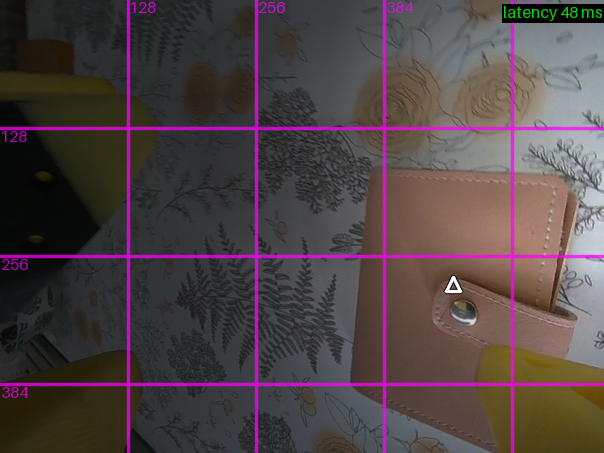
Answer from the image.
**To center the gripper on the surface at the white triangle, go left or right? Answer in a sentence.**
To center on the surface at the white triangle, the arm must translate right.

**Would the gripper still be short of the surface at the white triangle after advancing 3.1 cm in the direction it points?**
yes

